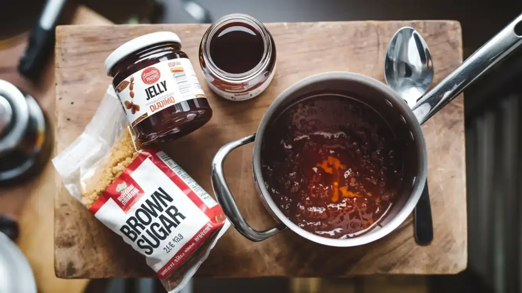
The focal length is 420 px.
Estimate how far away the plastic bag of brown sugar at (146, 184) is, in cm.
55.5
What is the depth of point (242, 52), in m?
0.538
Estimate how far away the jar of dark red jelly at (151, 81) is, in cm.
52.1
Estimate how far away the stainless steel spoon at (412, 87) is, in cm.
61.2
